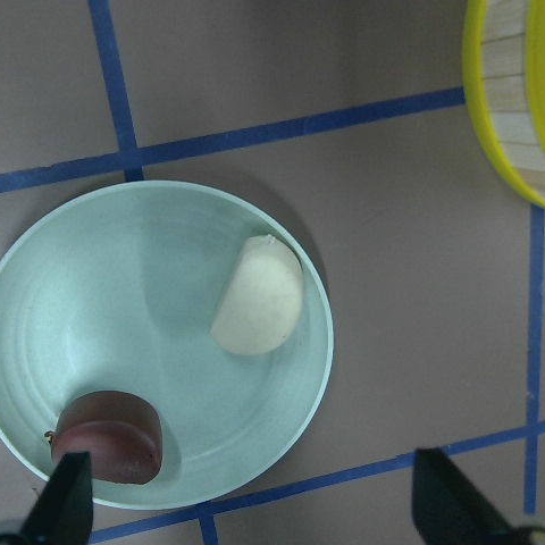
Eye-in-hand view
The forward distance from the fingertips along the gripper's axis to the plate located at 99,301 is 5.7 inches.
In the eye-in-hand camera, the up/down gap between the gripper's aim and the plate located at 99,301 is 1.0 inches up.
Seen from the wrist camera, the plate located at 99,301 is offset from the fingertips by 2.9 inches to the left.
